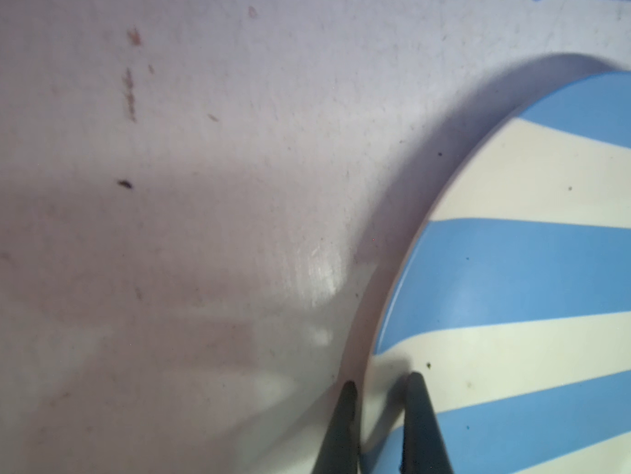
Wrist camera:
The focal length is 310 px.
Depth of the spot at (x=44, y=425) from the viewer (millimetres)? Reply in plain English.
The spot at (x=44, y=425) has a depth from the camera of 82 mm.
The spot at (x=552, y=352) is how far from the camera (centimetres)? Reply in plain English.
From the viewpoint of this photo, the spot at (x=552, y=352) is 10.6 cm away.
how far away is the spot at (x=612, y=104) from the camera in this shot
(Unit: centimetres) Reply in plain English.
From where the picture was taken, the spot at (x=612, y=104) is about 8.4 cm away.
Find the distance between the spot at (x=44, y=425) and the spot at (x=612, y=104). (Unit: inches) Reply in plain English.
A straight line from the spot at (x=44, y=425) to the spot at (x=612, y=104) would be 6.9 in long.
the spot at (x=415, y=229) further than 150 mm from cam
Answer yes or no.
No.
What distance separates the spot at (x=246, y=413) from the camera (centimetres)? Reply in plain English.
The spot at (x=246, y=413) has a depth from the camera of 9.4 cm.
